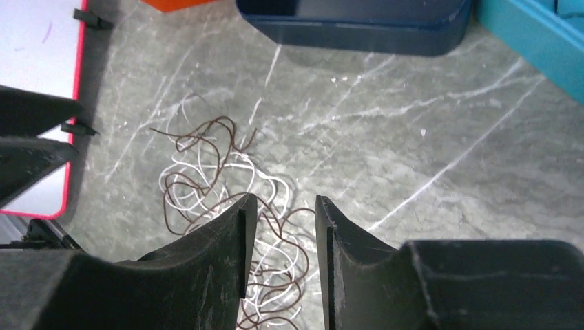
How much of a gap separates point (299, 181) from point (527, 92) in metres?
0.195

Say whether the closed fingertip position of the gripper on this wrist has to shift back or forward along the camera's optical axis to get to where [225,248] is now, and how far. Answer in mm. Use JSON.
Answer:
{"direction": "back", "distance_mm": 63}

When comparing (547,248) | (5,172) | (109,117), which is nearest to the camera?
(547,248)

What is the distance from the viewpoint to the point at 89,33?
445 mm

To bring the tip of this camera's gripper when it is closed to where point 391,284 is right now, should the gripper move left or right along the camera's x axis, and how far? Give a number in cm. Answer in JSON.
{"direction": "right", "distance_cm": 1.9}

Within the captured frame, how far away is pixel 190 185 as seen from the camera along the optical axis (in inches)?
13.84

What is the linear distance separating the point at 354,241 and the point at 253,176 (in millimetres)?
226

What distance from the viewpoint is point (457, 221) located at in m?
0.233

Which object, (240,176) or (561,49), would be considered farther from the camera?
(240,176)

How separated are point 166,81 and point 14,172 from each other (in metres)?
0.209

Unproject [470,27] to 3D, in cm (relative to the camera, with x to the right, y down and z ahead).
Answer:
(13.5, -10.6, 23.0)

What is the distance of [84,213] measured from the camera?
44.9 cm

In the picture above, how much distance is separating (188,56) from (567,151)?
37.4cm

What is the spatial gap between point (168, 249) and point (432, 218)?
0.708 feet

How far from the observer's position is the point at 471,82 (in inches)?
9.06

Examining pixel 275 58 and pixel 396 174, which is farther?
pixel 275 58

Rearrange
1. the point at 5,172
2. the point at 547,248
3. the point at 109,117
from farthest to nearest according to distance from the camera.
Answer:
the point at 109,117 > the point at 5,172 > the point at 547,248

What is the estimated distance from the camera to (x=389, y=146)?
0.256 meters

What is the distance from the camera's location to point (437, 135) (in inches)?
9.45

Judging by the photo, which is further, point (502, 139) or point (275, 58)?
point (275, 58)

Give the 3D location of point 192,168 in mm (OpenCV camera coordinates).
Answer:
(-124, 6, 353)

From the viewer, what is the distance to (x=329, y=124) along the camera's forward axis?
0.280m

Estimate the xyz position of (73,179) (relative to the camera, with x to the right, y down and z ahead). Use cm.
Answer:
(-35.0, 2.5, 46.2)

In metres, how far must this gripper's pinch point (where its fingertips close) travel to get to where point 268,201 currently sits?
0.162

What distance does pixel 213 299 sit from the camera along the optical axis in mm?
72

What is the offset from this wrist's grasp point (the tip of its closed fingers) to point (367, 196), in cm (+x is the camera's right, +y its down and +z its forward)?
(6.8, 1.0, 11.5)

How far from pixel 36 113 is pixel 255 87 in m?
0.198
